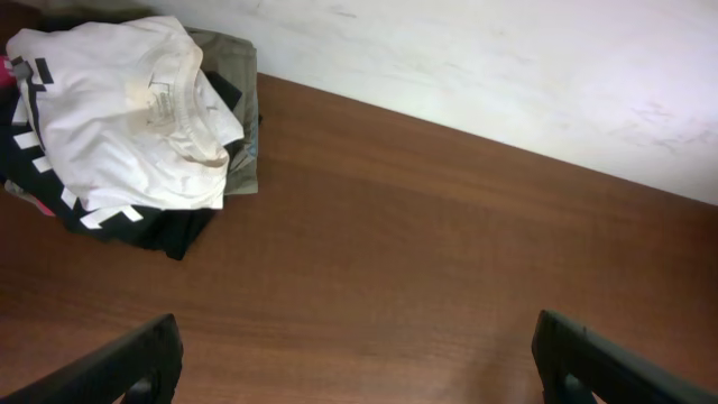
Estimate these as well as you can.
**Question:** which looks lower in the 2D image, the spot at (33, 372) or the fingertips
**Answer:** the spot at (33, 372)

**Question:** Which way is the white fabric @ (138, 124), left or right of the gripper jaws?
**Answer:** left

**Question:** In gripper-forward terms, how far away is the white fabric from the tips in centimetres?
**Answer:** 33.9 centimeters

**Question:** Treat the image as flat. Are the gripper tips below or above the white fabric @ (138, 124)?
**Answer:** below

